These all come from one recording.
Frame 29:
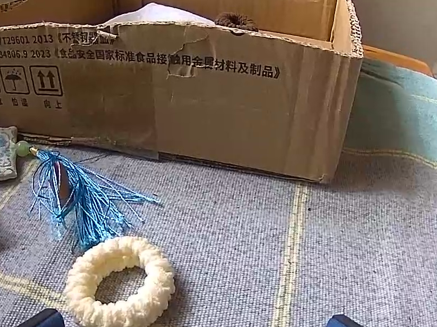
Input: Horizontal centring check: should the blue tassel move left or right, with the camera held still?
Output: Right.
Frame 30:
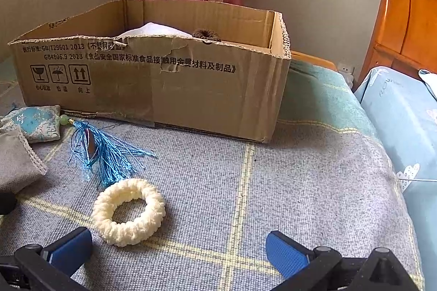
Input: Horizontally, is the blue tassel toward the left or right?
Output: Left.
